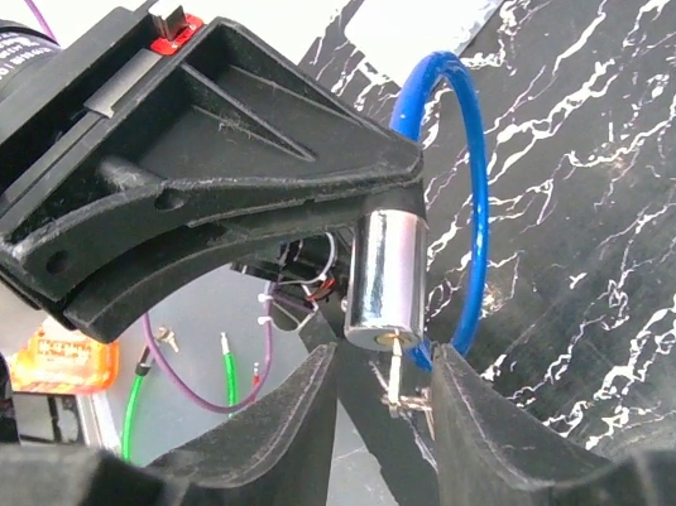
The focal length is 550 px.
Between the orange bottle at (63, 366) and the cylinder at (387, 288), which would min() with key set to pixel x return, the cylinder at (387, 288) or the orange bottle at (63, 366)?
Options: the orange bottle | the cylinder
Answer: the orange bottle
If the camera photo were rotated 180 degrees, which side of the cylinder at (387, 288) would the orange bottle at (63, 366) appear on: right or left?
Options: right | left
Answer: right
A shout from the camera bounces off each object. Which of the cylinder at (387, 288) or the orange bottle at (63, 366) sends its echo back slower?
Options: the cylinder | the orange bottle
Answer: the orange bottle
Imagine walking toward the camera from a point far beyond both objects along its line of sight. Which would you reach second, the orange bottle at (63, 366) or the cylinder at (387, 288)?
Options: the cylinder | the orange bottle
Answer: the cylinder
